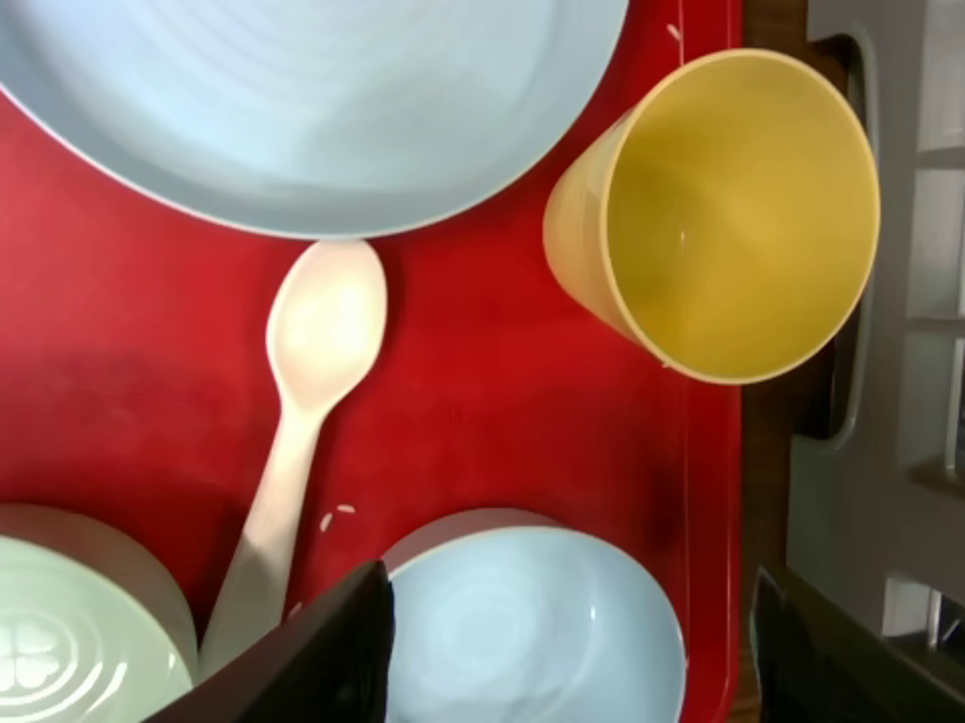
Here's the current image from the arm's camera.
1. Which way should I push the cup located at (712,209) to get it farther from the white spoon located at (328,304): left or right, from the camera's view?
Options: left | right
right
2. Filling the blank in 'the cup located at (712,209) is to the ___ of the white spoon located at (328,304)', which word makes it true, left or right?
Options: right | left
right
